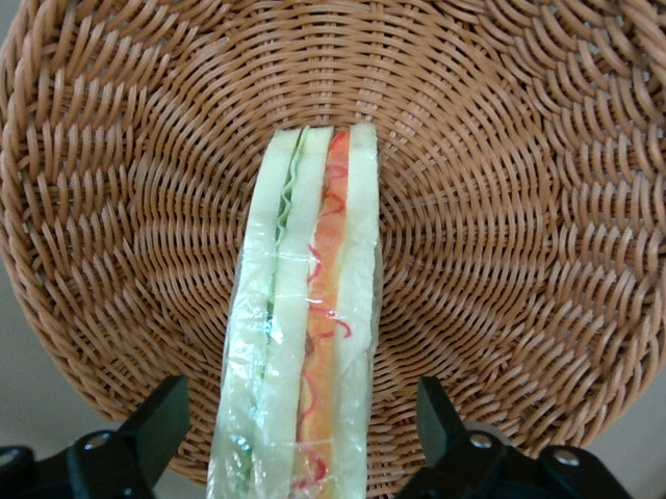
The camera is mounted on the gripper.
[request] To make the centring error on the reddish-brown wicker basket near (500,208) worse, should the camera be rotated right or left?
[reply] left
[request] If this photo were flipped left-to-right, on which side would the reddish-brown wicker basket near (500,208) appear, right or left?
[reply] left
